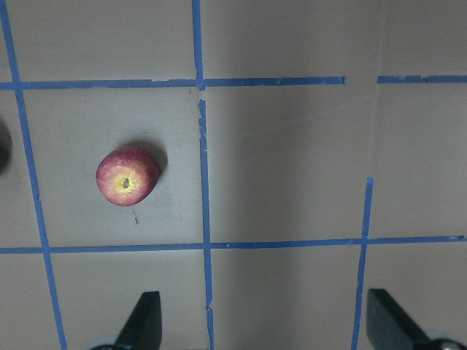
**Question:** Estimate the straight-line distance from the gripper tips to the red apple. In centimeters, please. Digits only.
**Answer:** 29.5

